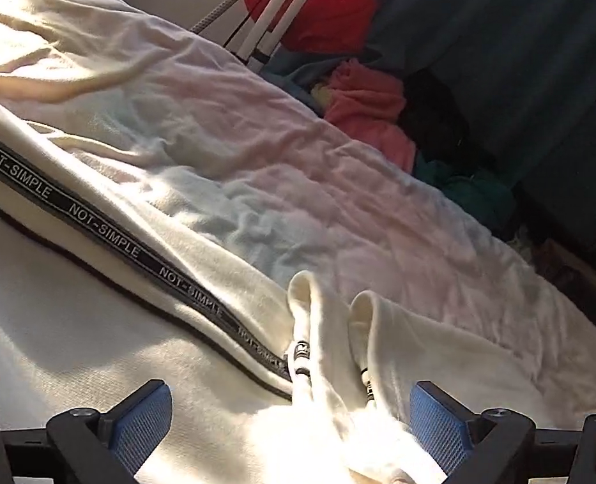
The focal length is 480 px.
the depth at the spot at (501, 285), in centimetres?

Approx. 65.9 centimetres

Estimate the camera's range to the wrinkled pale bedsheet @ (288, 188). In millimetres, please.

Approx. 483 millimetres

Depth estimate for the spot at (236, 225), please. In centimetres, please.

Approx. 37.5 centimetres

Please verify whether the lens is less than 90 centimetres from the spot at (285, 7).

No

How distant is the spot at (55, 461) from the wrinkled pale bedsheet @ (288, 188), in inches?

Approx. 16.4 inches

